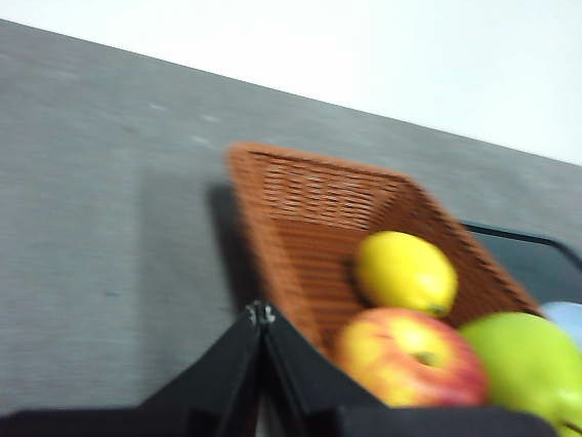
**Determine the axial distance between the fingertips and the lemon at column 405, row 273.**
~6.5 in

**How far laterally do the gripper fingers have to travel to be aligned with the lemon at column 405, row 273?**
Right: 3.7 in

